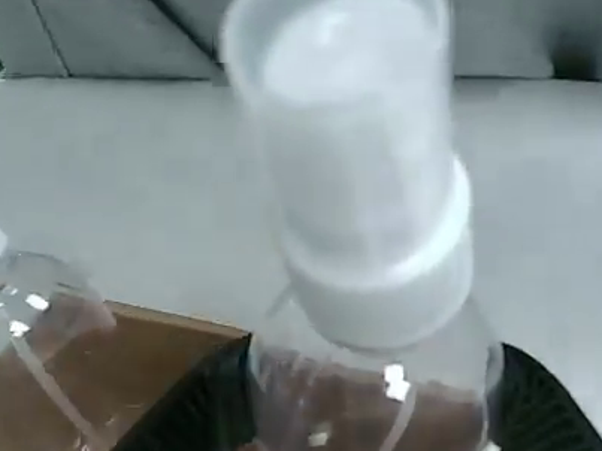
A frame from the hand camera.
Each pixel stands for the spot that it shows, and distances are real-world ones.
The spot at (166, 324) is how far from the spot at (144, 272)? About 11.5 cm.
How far away does the spot at (166, 324) sit from the point where this was shot? About 20.7 cm.
What is the direct line distance between the spot at (215, 393) and the spot at (93, 251)? About 23.0 cm.
What is the distance between the camera and the spot at (144, 272)? About 31.7 cm.
What's the straight distance from the spot at (38, 227) over to the spot at (578, 268)? About 25.8 cm.
